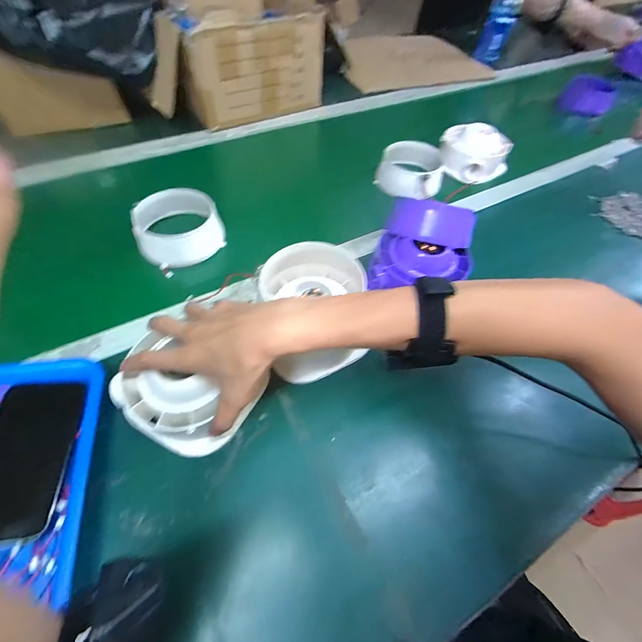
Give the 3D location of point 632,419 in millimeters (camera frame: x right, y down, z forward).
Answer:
(194, 61, 193)

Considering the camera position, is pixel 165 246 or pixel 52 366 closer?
pixel 52 366

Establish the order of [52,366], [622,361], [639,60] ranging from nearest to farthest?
[622,361], [52,366], [639,60]

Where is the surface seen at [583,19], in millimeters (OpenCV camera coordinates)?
(878, -1010, 1040)

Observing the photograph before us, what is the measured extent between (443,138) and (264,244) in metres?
0.500

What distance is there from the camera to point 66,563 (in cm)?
25.0

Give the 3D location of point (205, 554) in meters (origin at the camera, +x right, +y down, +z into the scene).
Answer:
(-0.104, 0.210, 0.280)

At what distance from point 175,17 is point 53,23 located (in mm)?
186

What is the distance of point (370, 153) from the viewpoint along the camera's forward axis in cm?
84.0

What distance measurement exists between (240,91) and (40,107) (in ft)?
1.217

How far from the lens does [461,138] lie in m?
0.625

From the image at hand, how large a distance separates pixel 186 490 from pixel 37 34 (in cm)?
68.4

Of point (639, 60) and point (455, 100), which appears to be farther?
point (639, 60)

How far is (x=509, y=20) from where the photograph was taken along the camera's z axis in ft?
2.932

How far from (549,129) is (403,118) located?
545mm

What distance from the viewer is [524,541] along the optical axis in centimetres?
31.1

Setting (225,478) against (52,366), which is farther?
(52,366)

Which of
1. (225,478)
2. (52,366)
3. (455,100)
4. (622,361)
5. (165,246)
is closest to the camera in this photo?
(622,361)

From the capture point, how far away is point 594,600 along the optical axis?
0.822 meters

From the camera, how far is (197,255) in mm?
481

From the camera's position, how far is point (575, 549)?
86.6 cm

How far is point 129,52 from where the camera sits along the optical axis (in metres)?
0.560

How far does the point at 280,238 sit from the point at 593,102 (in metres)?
0.918
